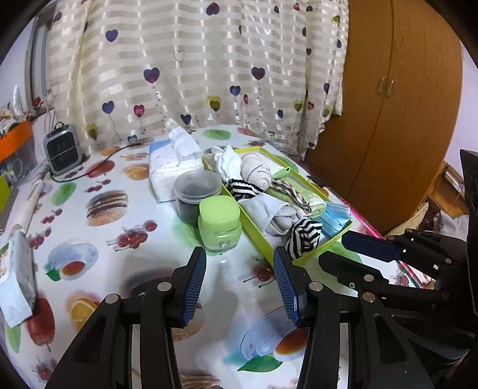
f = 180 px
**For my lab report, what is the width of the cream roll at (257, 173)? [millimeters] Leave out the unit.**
49

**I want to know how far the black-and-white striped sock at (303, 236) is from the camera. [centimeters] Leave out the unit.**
22.8

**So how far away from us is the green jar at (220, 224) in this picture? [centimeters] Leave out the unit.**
20.6

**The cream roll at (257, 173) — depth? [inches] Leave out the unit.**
11.8

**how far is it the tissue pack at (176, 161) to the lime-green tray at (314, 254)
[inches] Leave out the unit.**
9.8

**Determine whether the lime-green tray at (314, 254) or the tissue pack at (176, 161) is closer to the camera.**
lime-green tray

